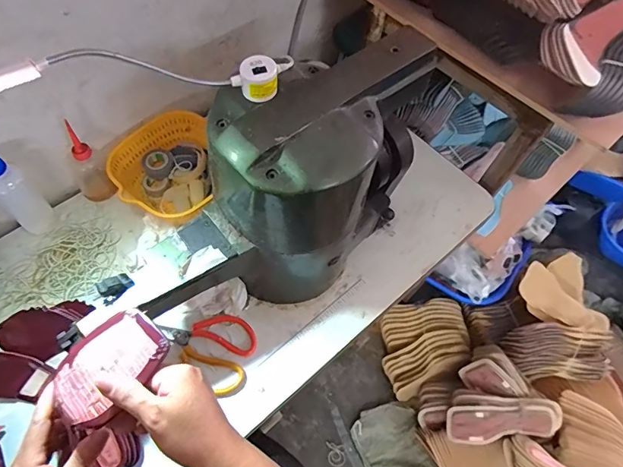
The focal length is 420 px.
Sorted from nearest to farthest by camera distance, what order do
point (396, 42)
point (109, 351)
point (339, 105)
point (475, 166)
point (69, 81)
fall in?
point (109, 351), point (339, 105), point (396, 42), point (69, 81), point (475, 166)

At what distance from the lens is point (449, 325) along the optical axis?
1.408 metres

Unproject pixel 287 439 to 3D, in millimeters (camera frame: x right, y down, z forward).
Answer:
(-77, 626, 1297)

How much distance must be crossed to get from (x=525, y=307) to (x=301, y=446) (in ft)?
2.594

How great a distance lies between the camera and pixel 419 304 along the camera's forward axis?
1442mm

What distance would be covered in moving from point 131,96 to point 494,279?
1154 mm

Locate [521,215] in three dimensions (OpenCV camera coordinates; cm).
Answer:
(53.5, -4.8, 114.2)

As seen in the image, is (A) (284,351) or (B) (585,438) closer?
(A) (284,351)

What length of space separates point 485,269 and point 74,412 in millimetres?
1248

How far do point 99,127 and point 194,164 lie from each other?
186mm

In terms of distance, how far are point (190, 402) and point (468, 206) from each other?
65.4 centimetres

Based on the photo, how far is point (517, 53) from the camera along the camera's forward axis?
69.9 centimetres

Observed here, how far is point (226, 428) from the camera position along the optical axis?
0.341m

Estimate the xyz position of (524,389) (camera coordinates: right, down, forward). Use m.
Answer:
(0.581, 0.428, 1.232)

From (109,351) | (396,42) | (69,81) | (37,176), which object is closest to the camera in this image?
(109,351)

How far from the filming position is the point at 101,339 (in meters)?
0.386

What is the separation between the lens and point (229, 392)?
2.046 feet

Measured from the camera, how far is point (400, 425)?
1335 mm

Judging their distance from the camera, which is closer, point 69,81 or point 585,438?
point 69,81

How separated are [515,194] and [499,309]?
0.422 metres

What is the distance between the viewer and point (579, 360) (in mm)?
1268

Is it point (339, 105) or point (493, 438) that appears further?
point (493, 438)

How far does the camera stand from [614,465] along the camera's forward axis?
3.881ft
